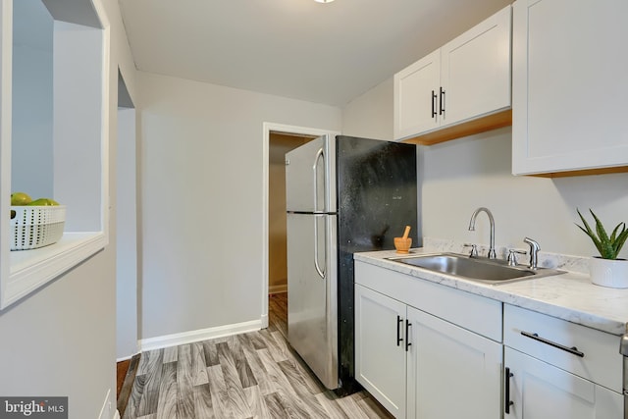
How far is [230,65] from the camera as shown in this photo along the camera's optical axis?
236 cm

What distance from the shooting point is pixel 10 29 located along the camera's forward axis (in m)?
0.57

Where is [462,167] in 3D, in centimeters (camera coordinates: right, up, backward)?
(102, 29, -193)

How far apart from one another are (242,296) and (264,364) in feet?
2.47

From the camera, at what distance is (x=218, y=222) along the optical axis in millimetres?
2727

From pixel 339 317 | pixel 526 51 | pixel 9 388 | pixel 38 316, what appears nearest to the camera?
pixel 9 388

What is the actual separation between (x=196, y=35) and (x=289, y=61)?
0.71 meters

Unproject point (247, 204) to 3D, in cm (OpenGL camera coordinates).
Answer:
(-67, 5, -284)

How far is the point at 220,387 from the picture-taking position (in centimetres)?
195

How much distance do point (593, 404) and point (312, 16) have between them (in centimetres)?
217

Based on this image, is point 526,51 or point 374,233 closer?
point 526,51

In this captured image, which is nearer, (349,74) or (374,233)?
(374,233)

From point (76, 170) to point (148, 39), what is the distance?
1.29 metres

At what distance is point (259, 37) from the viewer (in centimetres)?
199

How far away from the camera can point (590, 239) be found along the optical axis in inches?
51.7

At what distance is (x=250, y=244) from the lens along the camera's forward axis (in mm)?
2855

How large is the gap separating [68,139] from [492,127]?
2216 mm

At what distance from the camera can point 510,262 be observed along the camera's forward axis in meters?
1.54

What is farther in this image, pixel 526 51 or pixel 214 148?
pixel 214 148

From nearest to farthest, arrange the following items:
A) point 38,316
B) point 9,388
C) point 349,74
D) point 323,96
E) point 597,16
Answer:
point 9,388, point 38,316, point 597,16, point 349,74, point 323,96

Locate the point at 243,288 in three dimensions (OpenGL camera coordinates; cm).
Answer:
(-70, -80, -282)

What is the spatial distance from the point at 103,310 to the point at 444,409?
1666 millimetres

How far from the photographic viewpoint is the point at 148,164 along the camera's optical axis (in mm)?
2467
